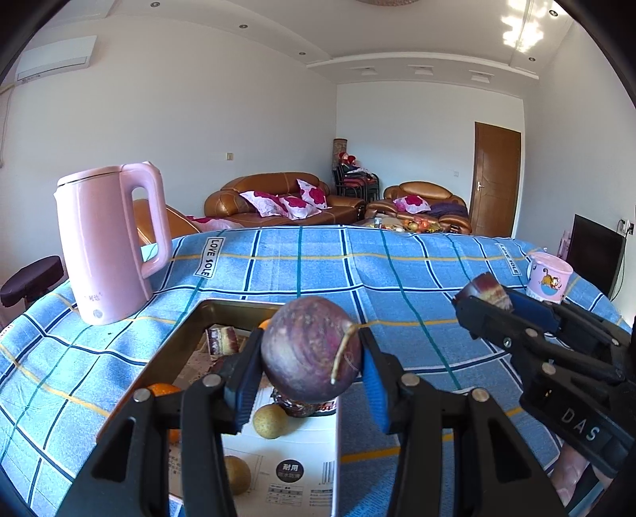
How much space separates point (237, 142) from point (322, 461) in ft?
9.842

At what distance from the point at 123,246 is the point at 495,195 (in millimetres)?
4596

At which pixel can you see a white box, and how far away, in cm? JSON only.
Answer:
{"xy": [294, 469], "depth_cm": 12.5}

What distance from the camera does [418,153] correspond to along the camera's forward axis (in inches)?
138.82

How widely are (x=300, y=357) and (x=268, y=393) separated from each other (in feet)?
0.424

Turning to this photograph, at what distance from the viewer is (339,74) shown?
10.680 ft

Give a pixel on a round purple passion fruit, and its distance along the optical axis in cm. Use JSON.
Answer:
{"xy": [310, 350], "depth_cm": 8.8}

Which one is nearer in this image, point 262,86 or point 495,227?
point 262,86

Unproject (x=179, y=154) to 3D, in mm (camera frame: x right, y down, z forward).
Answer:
(-1290, -1149, 1933)

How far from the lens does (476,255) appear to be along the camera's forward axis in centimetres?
41.8

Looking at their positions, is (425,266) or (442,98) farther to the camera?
(442,98)

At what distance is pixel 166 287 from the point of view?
1.142 ft

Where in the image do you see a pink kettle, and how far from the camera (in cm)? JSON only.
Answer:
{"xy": [107, 243], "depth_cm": 24.0}

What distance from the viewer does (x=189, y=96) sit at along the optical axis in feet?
5.761

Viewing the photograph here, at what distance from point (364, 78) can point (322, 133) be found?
1.417 metres

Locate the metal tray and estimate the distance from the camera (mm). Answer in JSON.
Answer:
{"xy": [187, 330], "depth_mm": 213}

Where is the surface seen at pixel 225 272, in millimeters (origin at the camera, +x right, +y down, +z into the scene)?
(-136, 0, 370)

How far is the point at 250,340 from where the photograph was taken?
10.2 cm

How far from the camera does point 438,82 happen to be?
2.806 metres

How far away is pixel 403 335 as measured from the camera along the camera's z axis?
0.857ft
